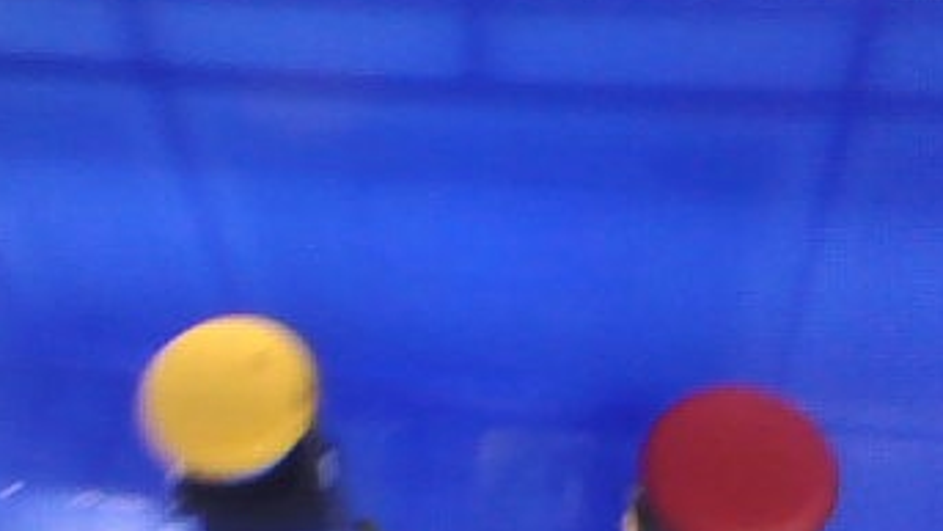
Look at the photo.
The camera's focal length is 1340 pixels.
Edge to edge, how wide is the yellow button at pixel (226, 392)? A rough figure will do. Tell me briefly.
It's about 4cm across.
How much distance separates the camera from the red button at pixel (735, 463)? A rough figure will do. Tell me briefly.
26cm from the camera.
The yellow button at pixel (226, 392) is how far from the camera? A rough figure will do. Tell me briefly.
It's roughly 28cm from the lens.
